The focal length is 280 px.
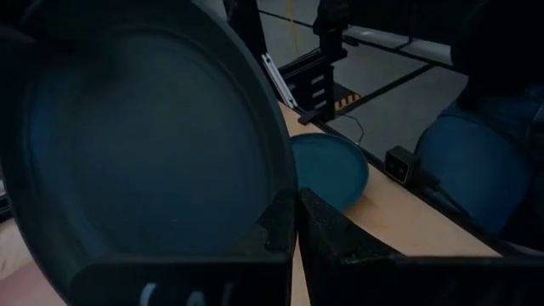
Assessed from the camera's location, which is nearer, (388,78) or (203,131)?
(203,131)

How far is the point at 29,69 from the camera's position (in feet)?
0.500

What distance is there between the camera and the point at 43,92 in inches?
6.26

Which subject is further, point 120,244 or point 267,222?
point 120,244

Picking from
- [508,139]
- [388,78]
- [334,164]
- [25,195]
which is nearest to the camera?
[25,195]

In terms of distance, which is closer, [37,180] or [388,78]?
[37,180]

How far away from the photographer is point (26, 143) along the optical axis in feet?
0.542

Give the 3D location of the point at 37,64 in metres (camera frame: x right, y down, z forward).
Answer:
(-0.133, -0.052, 0.153)

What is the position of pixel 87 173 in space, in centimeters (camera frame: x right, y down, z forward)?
(-11.4, 1.1, 16.8)

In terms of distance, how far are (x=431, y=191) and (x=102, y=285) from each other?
474 mm

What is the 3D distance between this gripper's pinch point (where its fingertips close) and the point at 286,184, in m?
0.014

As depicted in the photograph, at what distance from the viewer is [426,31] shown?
94.23 inches

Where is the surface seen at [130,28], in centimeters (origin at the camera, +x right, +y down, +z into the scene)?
(-7.4, -6.6, 14.0)

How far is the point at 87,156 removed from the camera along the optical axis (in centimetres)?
16.6

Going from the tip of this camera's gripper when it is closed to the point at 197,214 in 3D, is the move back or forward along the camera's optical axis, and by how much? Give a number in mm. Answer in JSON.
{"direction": "forward", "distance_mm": 45}

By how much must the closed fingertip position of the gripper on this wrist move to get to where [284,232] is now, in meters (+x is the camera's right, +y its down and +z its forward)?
(-0.007, 0.000, -0.040)

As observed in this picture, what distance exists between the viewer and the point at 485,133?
0.573 m

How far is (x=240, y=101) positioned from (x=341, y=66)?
281.1cm

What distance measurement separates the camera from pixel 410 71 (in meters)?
2.390

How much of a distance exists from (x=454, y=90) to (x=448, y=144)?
6.065 ft

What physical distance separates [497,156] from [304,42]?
114.34 inches

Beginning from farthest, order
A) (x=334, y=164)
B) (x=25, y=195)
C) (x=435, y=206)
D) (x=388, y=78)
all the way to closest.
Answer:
(x=388, y=78) > (x=334, y=164) > (x=435, y=206) > (x=25, y=195)

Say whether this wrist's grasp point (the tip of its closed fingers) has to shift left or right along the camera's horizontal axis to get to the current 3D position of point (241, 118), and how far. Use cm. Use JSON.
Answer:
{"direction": "left", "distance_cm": 2.6}

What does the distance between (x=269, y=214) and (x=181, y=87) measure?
0.094m

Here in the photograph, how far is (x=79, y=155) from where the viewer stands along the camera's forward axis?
0.547 ft

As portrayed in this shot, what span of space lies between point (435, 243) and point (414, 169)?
0.111 metres

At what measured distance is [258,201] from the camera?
0.462 feet
